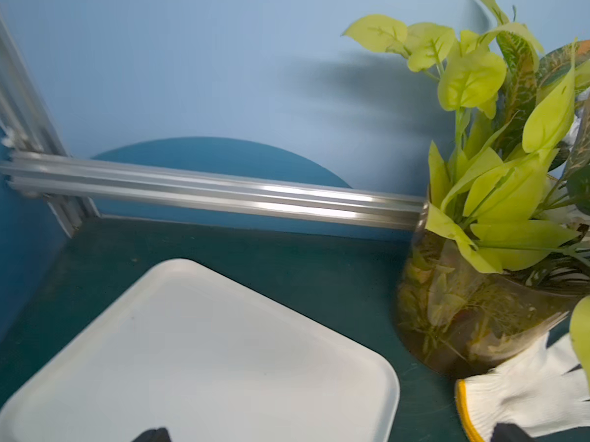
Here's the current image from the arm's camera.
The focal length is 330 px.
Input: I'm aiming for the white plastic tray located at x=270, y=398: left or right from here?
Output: left
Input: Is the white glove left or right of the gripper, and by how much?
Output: 20.4 cm right
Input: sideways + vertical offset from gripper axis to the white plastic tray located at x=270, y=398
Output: 5.8 cm left, then 17.7 cm down
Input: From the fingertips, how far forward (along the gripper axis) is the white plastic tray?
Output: 15.5 cm
